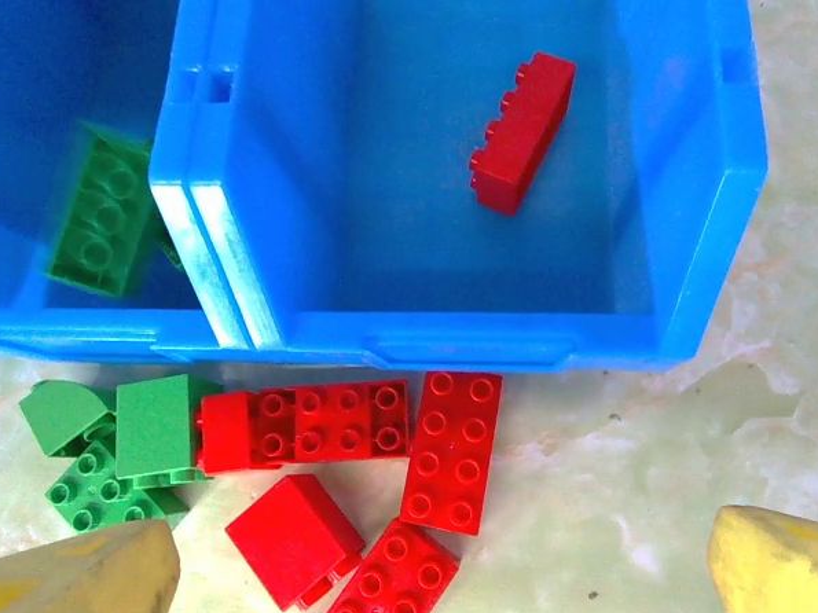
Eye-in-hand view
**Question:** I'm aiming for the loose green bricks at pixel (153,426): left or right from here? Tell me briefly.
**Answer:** For the loose green bricks at pixel (153,426), it's left.

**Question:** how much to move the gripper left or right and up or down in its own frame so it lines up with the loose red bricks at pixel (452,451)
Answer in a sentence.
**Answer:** Move the gripper 0.7 centimetres to the right and 6.0 centimetres down.

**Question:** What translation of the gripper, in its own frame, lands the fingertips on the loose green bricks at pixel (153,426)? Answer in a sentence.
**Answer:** Go 11.5 centimetres to the left, 5.4 centimetres down and 11.1 centimetres forward.

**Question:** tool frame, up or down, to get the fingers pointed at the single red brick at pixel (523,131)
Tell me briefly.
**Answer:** Go up.

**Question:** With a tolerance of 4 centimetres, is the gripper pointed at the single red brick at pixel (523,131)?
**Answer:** No.

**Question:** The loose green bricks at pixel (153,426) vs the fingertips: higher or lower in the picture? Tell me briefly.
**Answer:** The loose green bricks at pixel (153,426) is higher in the picture.

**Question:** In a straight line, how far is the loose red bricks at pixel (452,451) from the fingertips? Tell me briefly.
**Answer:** 12.0 centimetres.

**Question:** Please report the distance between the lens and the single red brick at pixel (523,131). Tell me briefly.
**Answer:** I'd say 22.7 centimetres.

